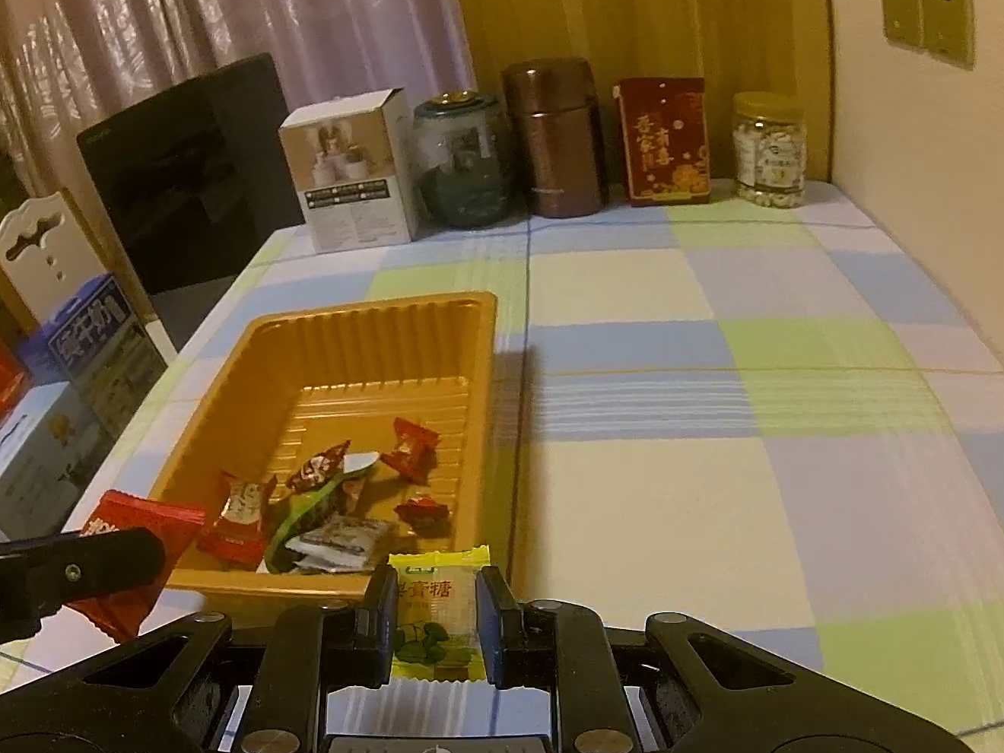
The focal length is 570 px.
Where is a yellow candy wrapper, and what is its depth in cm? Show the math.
Location: (437, 617)
Endpoints: (439, 552), (442, 681)
Size in the image = √((442 - 439)² + (681 - 552)²) = 129 px
Real size ≈ 3.2 cm
Depth = focal length · real size / size in the image = 570 · 3.2 / 129 = 14.1 cm
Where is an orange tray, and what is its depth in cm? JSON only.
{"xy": [255, 351], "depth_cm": 45.8}
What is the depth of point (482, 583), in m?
0.123
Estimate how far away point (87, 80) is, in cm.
133.3
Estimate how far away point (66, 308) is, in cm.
85.2
